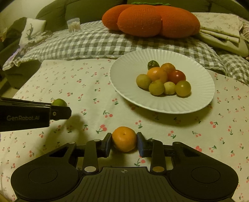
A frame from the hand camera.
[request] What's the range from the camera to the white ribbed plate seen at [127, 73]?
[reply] 23.6 cm
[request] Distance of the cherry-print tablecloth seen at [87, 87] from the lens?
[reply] 24.5 cm
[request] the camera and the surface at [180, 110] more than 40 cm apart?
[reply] No
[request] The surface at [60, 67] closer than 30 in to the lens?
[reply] Yes
